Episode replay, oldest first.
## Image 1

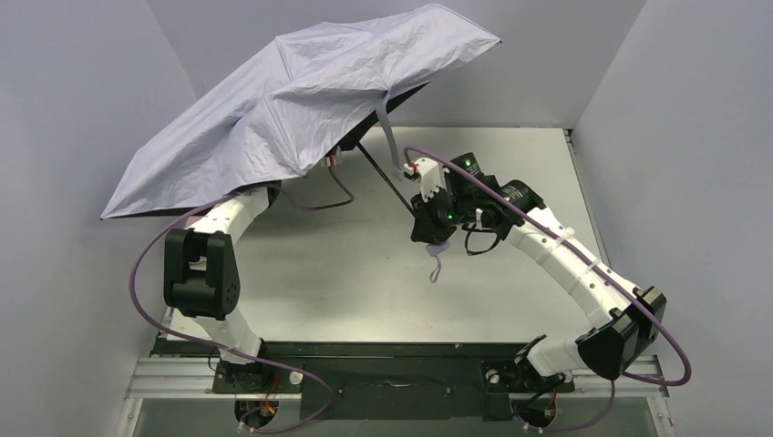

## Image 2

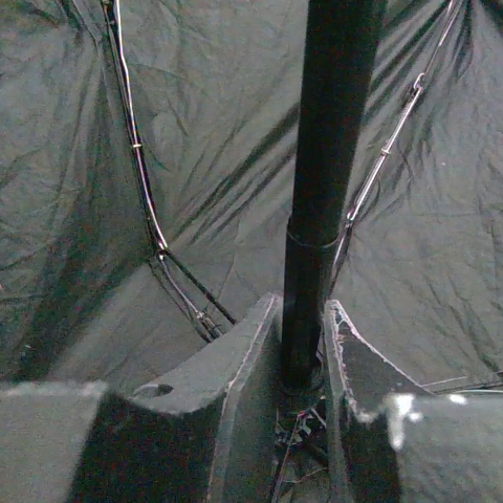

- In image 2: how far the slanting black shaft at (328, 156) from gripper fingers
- 3.1 in
